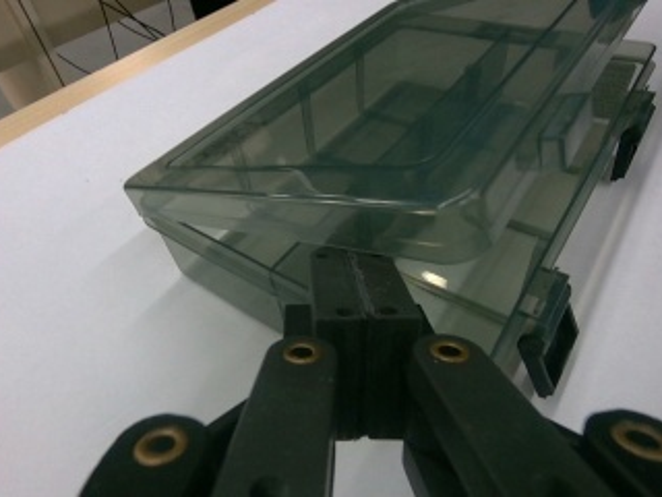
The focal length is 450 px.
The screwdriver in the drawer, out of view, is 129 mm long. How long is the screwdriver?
The screwdriver is 129 mm long.
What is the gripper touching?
The gripper appears to be touching the clear plastic box, with its tips under the raised lid.
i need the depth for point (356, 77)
~25 cm
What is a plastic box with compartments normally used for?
It is normally used for storing and sorting small items.
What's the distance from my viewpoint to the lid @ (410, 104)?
~26 cm
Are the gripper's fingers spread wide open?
No, the gripper's fingers are closed together.
